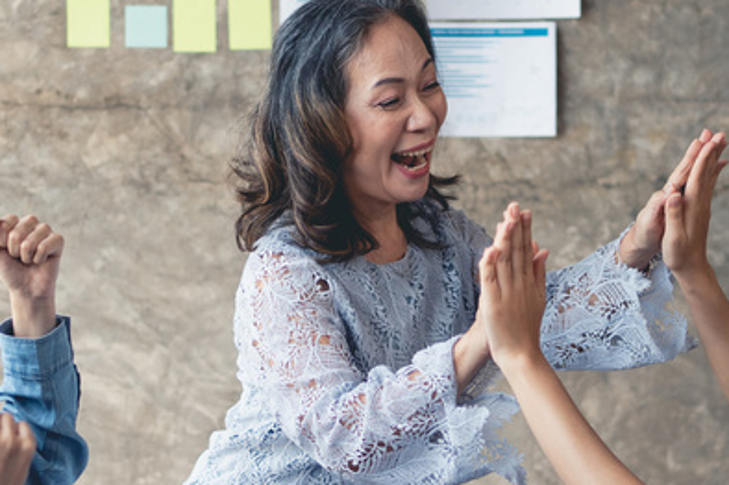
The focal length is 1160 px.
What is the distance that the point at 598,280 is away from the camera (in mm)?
1875

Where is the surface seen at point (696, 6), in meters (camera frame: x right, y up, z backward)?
(0.96, 0.68, -3.43)

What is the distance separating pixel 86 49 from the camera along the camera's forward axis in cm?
332

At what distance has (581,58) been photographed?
339 cm

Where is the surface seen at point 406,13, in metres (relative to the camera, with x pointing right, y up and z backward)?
(0.07, 0.40, -2.06)

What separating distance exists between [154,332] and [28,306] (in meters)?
1.63

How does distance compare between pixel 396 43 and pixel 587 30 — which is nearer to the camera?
pixel 396 43

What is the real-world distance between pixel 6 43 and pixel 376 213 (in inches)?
66.2

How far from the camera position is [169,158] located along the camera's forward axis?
11.0ft

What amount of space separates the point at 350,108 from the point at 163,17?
151cm

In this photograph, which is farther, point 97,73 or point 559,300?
point 97,73

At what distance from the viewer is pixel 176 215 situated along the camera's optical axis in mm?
3346

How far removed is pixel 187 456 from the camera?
3346mm

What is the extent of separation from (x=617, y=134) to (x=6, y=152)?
1.76m

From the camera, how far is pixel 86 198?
3.33m

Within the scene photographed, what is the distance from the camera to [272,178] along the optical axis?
2.04 meters

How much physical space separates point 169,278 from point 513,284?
6.19 ft

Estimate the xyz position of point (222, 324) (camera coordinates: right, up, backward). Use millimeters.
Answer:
(-410, -239, -3346)

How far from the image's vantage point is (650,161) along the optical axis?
3.44m

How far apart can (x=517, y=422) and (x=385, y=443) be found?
180 centimetres

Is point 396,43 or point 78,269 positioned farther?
point 78,269
